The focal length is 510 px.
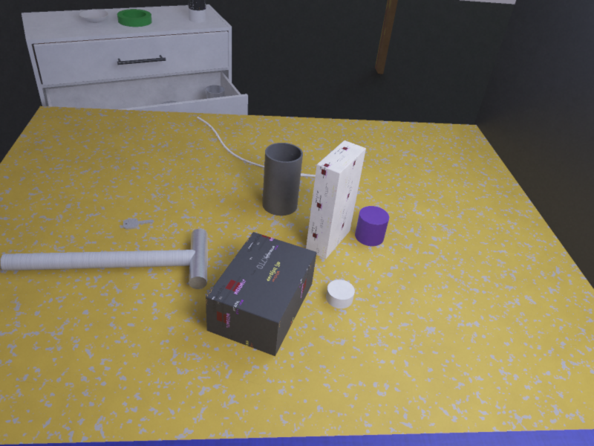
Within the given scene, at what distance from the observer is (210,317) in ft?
2.24

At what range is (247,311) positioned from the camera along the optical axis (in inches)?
25.55

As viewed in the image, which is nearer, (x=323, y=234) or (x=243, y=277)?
(x=243, y=277)

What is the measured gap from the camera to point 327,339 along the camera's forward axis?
0.71m

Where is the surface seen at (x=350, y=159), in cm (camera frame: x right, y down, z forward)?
(8.0, -9.6, 76.6)

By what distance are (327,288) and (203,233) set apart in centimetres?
22.5

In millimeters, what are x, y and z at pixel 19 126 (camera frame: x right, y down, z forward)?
(-1360, -472, 2494)

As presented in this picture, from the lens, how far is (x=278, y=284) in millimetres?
690

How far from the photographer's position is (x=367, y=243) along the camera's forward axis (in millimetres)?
872

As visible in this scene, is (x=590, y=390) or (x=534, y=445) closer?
(x=534, y=445)

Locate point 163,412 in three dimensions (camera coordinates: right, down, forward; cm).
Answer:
(-15.9, 22.5, 60.7)

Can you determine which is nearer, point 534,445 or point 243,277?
point 534,445

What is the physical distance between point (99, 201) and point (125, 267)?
0.19 metres

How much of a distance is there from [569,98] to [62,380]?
0.93 meters

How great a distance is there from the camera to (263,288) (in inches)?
26.87

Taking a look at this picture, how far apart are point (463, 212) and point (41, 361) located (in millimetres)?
751

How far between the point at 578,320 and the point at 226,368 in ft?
1.77

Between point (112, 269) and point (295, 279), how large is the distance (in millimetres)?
293

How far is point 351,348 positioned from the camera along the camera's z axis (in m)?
0.70

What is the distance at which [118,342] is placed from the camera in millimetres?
679

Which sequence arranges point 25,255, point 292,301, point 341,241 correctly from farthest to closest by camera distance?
1. point 341,241
2. point 25,255
3. point 292,301

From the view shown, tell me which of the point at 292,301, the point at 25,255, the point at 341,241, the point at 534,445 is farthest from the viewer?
the point at 341,241

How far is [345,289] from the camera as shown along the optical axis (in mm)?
762
